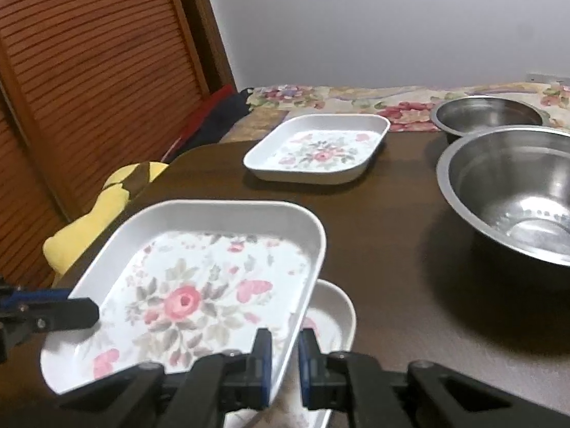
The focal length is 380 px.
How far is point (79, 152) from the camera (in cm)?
85.0
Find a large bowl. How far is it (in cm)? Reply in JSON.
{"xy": [558, 201], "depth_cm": 26.1}
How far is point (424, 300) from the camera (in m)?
0.241
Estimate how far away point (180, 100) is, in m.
1.191
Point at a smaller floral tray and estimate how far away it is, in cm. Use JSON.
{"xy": [327, 148], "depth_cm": 44.0}
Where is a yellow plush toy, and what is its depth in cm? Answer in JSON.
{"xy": [77, 236], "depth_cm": 54.5}
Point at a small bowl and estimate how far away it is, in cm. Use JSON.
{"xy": [464, 116], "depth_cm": 38.3}
